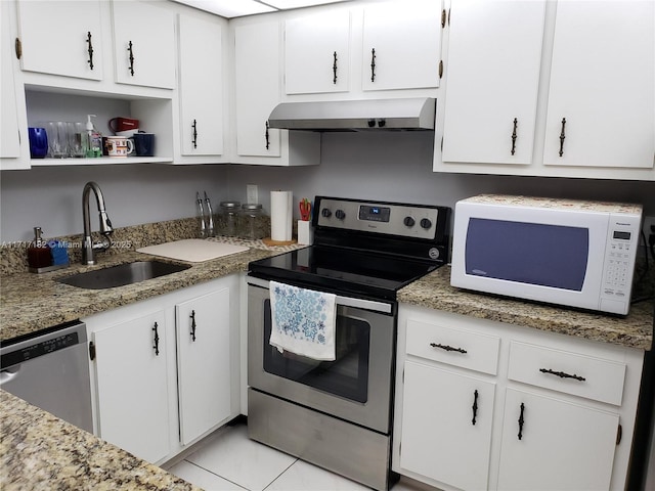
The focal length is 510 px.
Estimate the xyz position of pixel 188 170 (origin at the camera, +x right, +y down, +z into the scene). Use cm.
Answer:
(-81, -44, 297)

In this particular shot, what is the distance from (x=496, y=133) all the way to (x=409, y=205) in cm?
61

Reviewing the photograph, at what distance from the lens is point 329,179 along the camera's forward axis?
2828 millimetres

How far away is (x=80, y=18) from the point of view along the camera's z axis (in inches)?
77.8

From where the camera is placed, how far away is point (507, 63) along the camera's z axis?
6.46ft

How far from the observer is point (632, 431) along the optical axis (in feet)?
5.39

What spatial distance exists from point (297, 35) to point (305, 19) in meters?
0.08

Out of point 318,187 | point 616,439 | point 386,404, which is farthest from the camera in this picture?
point 318,187

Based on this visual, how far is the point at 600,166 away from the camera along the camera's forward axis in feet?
6.10

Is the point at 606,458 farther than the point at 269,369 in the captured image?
No

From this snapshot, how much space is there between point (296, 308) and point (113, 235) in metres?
1.08

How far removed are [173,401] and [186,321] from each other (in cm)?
35

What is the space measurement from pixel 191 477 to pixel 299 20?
2158mm

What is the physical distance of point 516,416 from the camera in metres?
1.83

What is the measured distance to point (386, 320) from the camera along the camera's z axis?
200 cm

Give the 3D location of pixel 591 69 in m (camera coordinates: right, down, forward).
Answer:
(0.94, -0.63, 1.82)

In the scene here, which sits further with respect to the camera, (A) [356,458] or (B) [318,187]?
(B) [318,187]

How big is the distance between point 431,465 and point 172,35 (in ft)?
7.28

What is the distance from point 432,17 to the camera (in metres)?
2.11

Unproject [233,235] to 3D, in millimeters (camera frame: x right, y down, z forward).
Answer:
(-568, -59, 3086)

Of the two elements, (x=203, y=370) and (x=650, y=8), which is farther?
(x=203, y=370)

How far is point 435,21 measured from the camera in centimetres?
211

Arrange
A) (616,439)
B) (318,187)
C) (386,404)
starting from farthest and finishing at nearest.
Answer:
(318,187) → (386,404) → (616,439)
